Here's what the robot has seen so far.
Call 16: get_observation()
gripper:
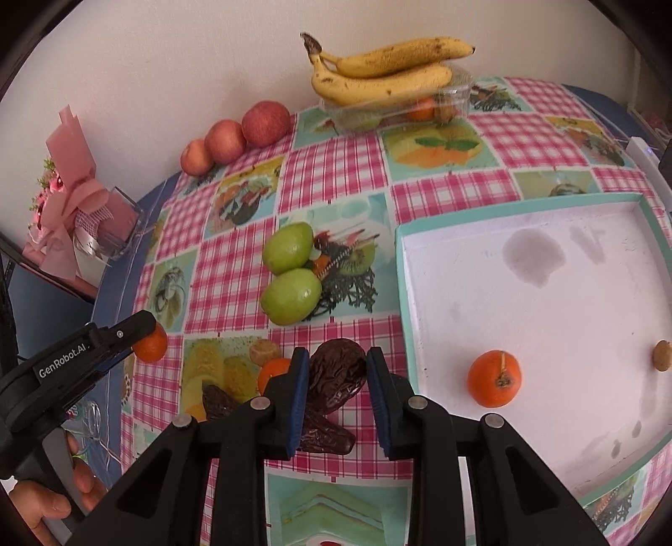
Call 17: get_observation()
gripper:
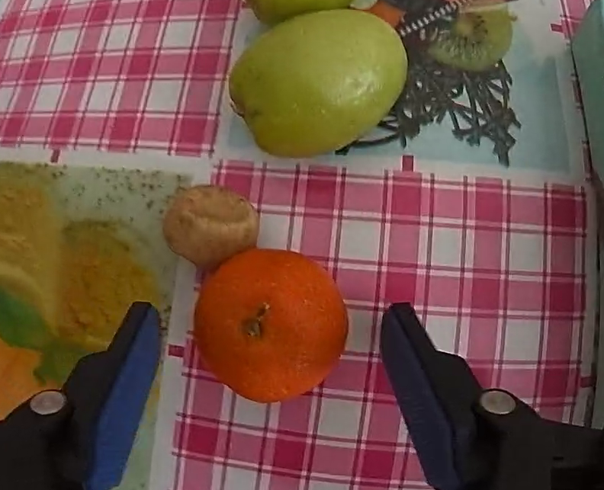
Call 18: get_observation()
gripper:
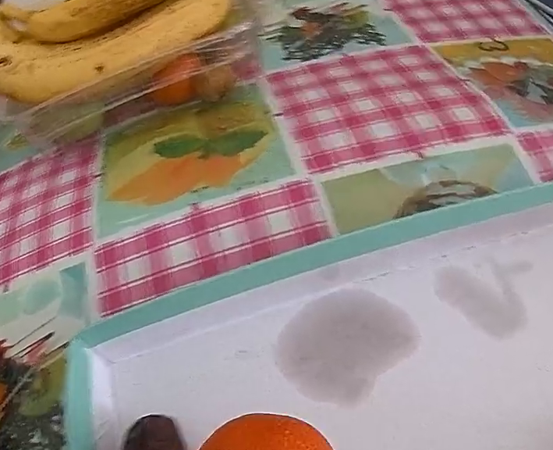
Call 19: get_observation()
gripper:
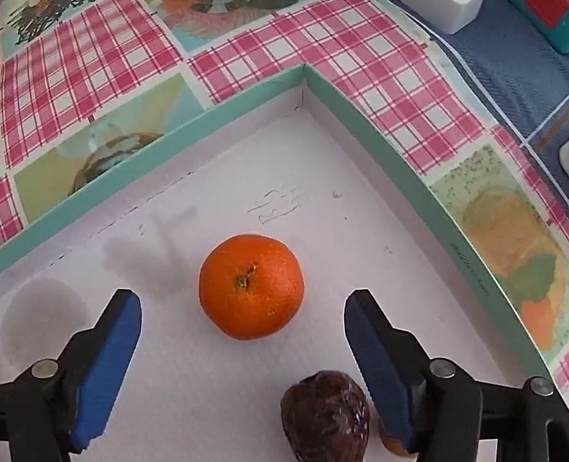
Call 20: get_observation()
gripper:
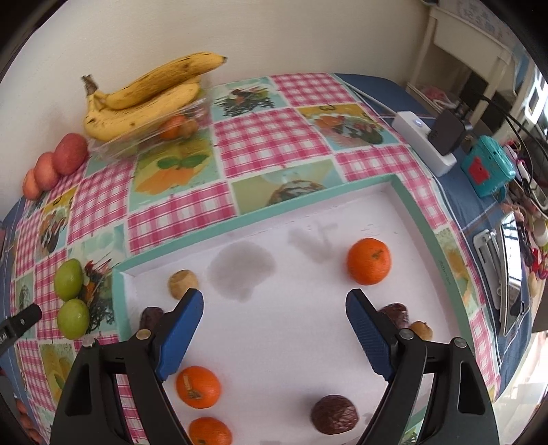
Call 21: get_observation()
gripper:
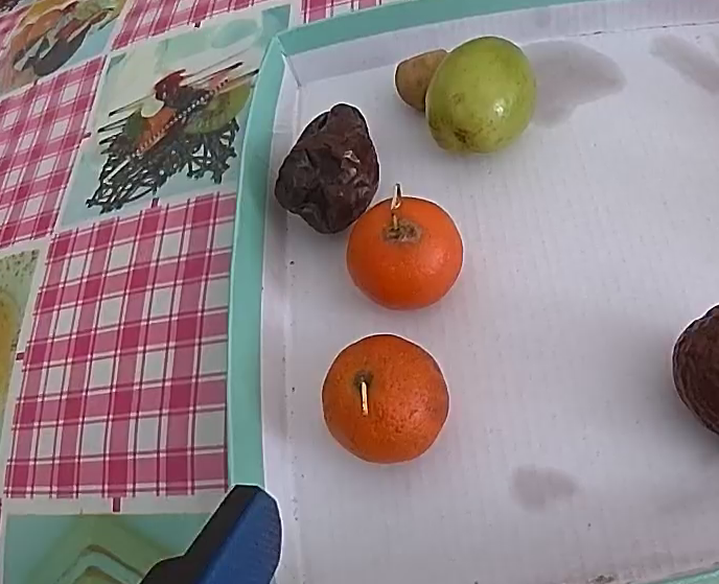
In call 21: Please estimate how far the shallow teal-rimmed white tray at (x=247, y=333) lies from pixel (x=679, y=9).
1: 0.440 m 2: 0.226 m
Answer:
2
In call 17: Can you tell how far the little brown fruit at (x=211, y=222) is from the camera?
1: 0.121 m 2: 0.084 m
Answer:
1
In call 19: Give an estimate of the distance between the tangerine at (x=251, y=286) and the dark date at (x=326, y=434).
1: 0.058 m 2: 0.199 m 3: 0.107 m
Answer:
1
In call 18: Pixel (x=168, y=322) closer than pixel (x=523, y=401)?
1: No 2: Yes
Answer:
1
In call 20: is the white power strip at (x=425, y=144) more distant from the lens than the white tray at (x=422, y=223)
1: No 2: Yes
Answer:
2
